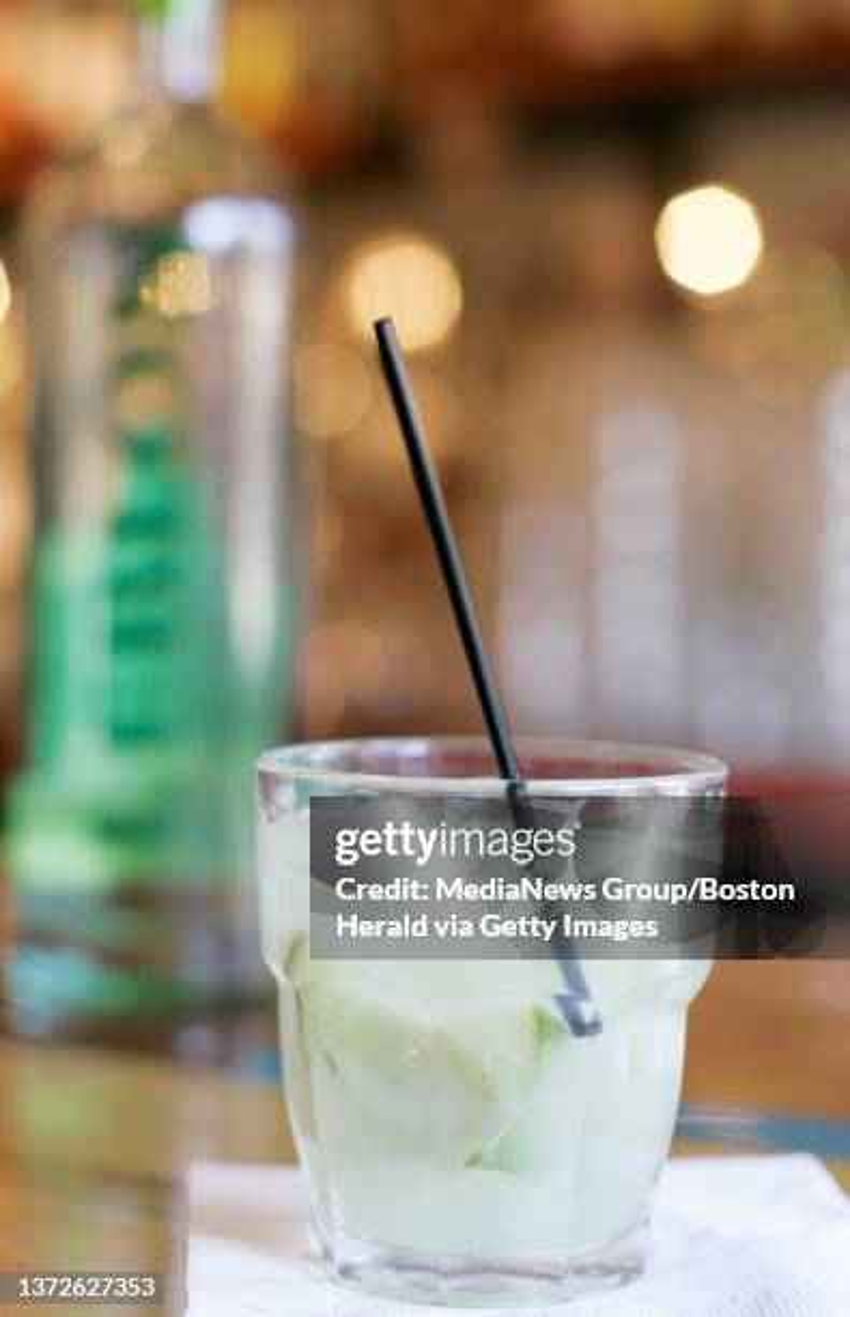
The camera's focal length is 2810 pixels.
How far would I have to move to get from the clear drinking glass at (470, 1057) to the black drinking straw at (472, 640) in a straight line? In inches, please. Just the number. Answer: 3.0
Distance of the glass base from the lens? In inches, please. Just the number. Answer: 19.4
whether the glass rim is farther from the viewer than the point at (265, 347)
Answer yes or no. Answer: No
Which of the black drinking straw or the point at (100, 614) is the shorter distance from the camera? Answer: black drinking straw
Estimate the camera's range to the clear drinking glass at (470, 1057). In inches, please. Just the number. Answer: 19.5
